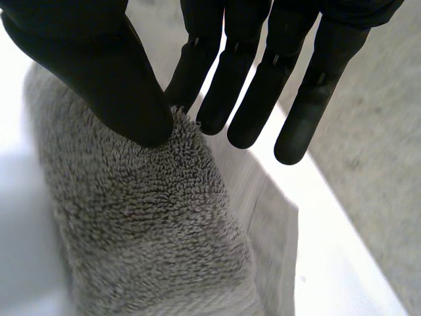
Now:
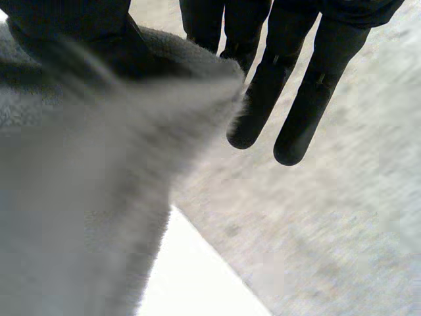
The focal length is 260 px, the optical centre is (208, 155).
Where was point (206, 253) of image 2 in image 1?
[320, 178]
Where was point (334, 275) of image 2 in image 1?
out of view
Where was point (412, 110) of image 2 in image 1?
out of view
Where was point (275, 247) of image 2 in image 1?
[399, 191]
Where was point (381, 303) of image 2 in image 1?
out of view
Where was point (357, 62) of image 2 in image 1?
out of view
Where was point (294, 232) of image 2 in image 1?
out of view
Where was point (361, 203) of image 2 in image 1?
out of view
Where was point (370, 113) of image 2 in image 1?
out of view
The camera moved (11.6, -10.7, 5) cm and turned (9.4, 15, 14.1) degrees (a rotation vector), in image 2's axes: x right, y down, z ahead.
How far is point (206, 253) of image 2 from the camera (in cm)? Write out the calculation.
Same point in image 1: (320, 178)
Lens distortion: small
Corrected for the turn = (320, 178) rotated by (-9.4, -15, -14.1) degrees = (255, 200)
Parallax in y = 200 - 253 = -53 px
Pixels from centre = 200 - 155 = 45 px
Depth = (focal length * move down - pixels from centre * move ahead) / parallax = (260 * (-10.7) - 45 * 5) / (-53) = (-2782 - 225) / (-53) = -3007 / (-53) = 56.7 cm
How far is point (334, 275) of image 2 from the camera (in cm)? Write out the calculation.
Same point in image 1: out of view, so can't triangulate
Depth ~ 49.6 cm
